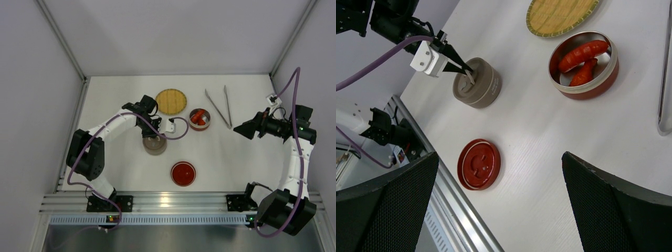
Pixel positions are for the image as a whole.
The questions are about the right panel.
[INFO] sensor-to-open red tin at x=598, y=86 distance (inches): 13.2
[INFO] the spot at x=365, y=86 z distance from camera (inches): 31.9
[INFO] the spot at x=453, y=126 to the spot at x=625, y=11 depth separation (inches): 7.6
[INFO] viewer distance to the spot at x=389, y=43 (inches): 30.9
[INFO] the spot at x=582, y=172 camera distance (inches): 4.5
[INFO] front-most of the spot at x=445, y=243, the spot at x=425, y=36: spot at x=425, y=36
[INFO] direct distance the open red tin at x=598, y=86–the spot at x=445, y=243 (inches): 18.0
